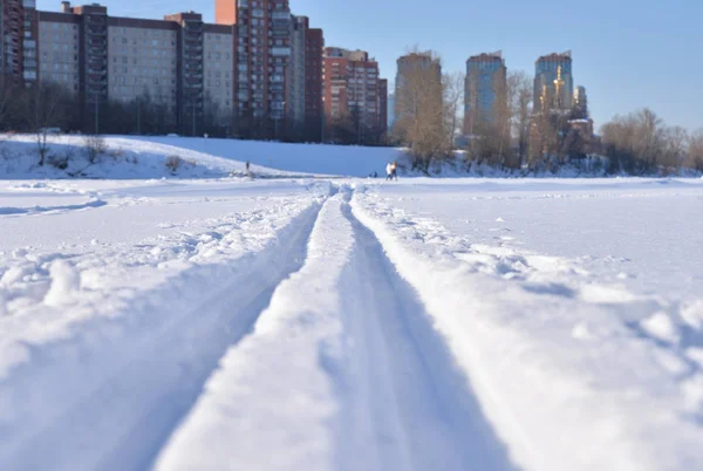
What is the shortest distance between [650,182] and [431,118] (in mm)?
20918

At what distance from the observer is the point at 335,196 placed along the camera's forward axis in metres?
23.0

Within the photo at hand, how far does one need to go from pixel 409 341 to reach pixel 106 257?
3.89m

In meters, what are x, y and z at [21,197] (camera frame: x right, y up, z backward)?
(-10.29, 1.19, -20.98)

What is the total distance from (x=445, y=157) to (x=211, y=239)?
2121 inches

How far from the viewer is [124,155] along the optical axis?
49250mm

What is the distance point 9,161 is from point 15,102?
39.9 feet

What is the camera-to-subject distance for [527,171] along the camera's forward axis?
66.1 metres

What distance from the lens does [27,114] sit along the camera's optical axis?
53.2m

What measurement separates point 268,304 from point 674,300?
285 centimetres

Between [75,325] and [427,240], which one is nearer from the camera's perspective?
[75,325]

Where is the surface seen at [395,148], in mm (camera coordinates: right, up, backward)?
(4368, 8678, -66875)

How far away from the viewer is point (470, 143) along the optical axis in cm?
6525

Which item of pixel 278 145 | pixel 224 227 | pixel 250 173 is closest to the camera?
pixel 224 227

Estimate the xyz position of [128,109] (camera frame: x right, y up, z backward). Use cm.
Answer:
(-2439, 1376, -7350)

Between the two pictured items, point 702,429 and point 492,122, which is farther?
point 492,122

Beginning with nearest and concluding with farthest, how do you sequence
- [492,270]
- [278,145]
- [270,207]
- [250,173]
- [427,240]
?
[492,270]
[427,240]
[270,207]
[250,173]
[278,145]

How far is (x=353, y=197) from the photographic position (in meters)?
22.1

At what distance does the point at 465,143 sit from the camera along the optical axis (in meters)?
76.0

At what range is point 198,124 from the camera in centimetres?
7806

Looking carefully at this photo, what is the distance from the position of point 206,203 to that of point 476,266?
14.0 metres

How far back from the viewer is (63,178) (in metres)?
43.7

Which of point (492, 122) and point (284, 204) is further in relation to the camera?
point (492, 122)
